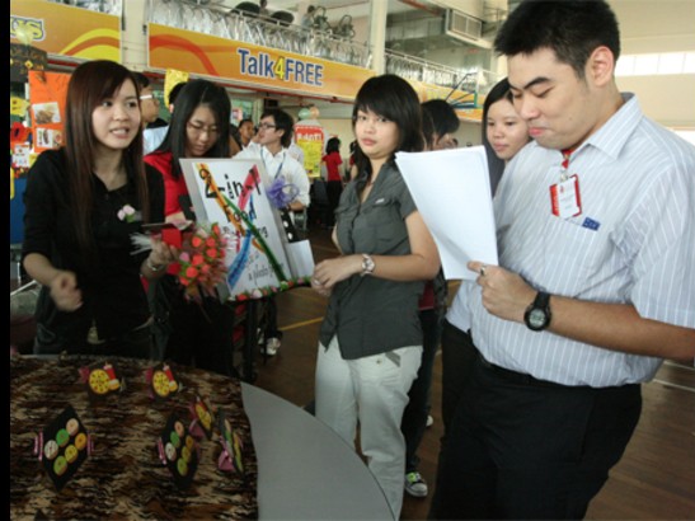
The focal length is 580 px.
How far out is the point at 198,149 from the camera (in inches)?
82.1

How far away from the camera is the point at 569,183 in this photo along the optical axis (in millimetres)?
1081

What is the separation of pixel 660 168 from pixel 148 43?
789cm

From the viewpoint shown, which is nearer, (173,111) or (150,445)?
(150,445)

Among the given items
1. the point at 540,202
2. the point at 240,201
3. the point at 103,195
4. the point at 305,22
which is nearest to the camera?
the point at 540,202

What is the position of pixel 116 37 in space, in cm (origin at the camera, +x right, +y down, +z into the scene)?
(-288, -278, 724)

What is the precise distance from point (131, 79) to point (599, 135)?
122cm

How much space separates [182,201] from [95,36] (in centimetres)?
597

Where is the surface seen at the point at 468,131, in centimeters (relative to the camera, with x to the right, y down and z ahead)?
(364, -389, 1733)

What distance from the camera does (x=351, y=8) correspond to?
42.4ft

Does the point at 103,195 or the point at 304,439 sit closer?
the point at 304,439

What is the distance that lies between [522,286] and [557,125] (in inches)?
11.9

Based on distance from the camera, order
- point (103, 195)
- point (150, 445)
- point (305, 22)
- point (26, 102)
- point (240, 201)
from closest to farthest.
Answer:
point (150, 445)
point (103, 195)
point (240, 201)
point (26, 102)
point (305, 22)

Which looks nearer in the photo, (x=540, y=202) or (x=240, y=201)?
(x=540, y=202)

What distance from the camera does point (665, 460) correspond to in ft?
8.36

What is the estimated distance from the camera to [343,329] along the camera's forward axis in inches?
65.2

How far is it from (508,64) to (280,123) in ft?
10.7

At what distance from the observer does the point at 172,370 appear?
49.8 inches

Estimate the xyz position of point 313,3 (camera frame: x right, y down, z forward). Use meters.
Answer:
(-0.73, -5.46, 12.26)

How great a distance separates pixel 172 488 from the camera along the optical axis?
0.85 m

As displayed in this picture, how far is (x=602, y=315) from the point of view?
99 cm

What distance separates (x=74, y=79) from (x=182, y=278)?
1.98ft

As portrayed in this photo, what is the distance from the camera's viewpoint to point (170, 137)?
207 centimetres
